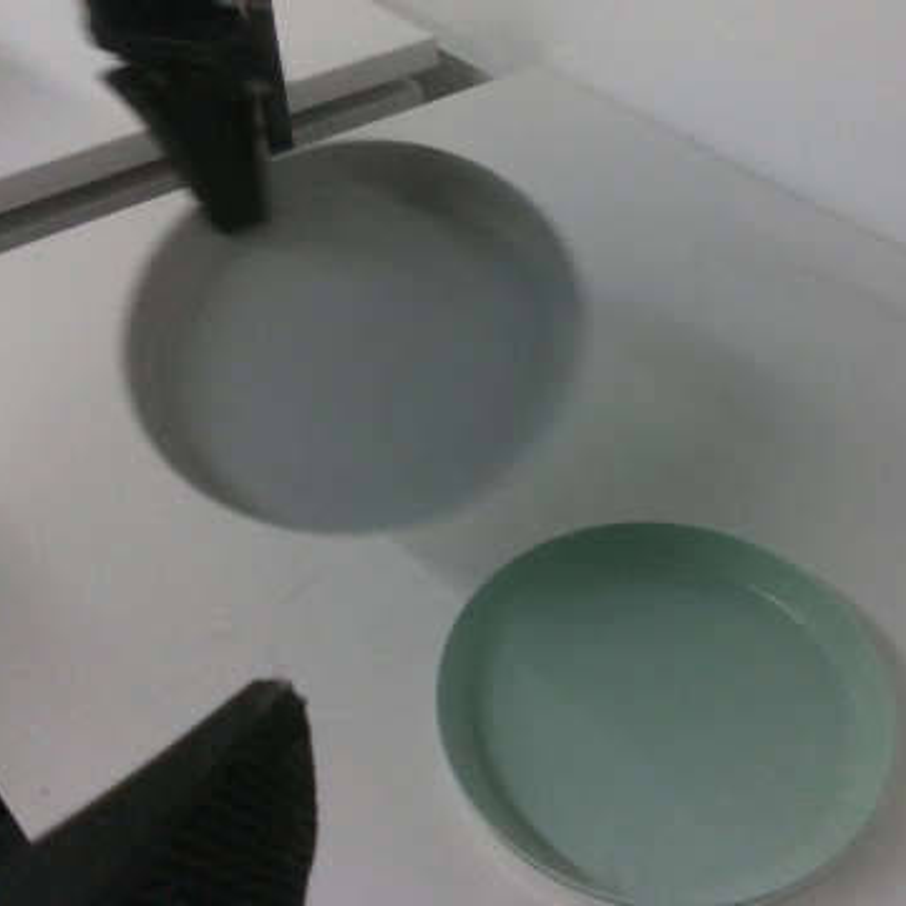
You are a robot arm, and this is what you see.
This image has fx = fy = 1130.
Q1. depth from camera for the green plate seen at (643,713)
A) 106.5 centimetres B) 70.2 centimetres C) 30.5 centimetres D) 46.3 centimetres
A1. D) 46.3 centimetres

